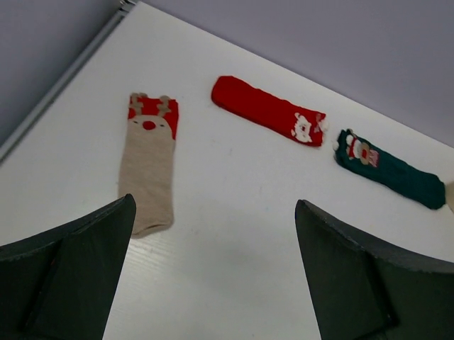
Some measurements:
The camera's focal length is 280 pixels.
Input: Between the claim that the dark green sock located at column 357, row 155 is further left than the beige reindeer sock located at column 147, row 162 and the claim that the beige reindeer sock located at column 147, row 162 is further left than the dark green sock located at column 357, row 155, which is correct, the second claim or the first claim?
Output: the second claim
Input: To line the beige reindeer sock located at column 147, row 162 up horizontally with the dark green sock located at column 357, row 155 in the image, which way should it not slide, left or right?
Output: left
